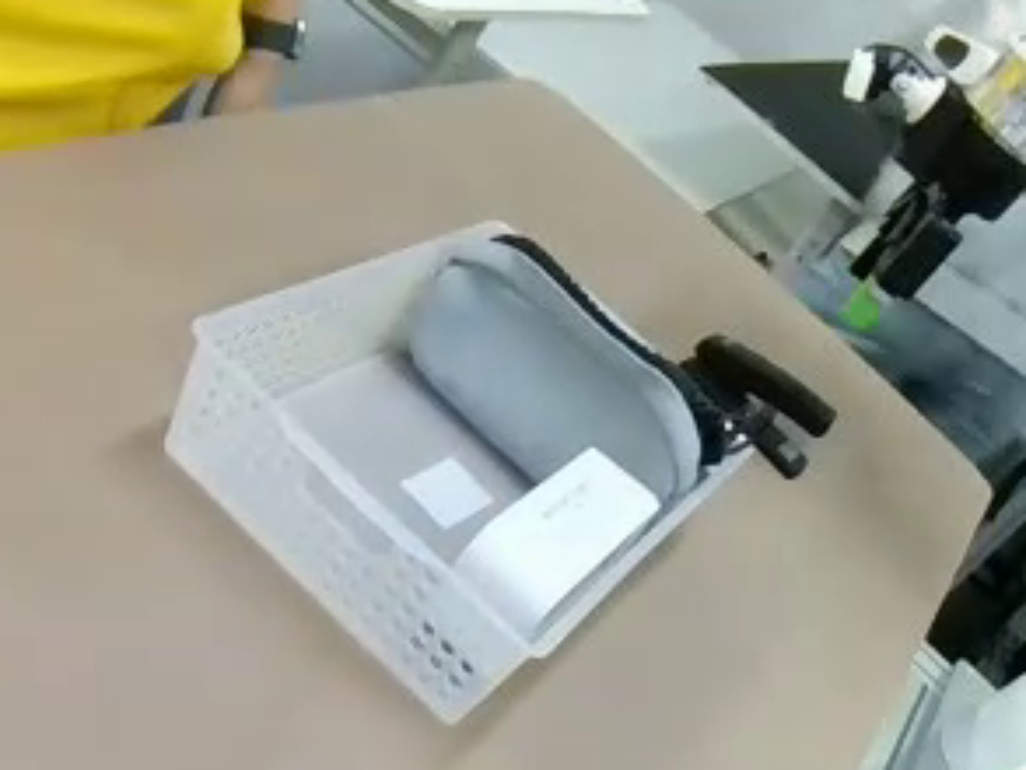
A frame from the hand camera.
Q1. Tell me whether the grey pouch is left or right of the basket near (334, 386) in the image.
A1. right

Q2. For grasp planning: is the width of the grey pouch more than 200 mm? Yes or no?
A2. No

